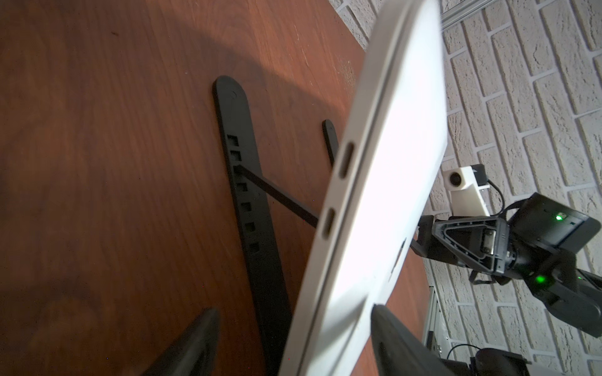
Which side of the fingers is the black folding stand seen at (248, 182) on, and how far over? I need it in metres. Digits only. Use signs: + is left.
+0.036
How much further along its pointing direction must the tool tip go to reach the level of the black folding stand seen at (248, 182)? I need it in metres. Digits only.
0.082
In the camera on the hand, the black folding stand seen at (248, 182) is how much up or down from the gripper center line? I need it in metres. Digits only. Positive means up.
+0.024
